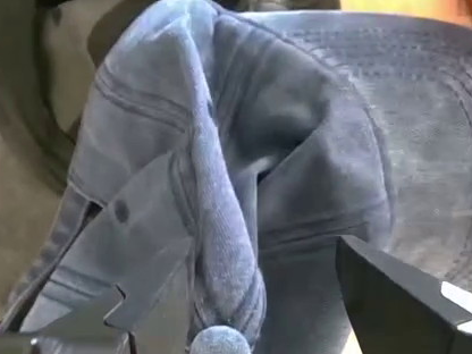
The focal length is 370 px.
How far would the fingers have to move in a straight line to touch the hat at [291, 128]? I need it in centimetres.
Answer: 5.0 cm
